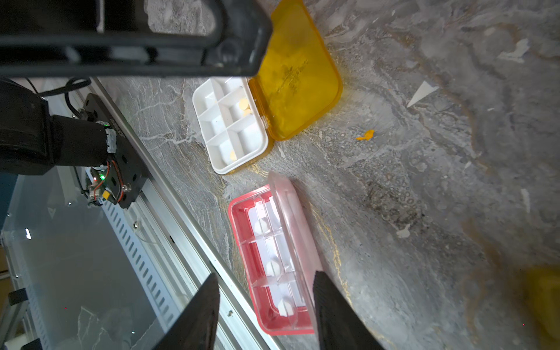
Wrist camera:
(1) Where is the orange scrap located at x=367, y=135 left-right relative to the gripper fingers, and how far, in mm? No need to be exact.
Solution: right 76
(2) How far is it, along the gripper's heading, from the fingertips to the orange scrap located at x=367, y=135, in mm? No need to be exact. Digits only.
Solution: 86
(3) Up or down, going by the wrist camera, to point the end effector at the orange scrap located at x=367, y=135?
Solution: up
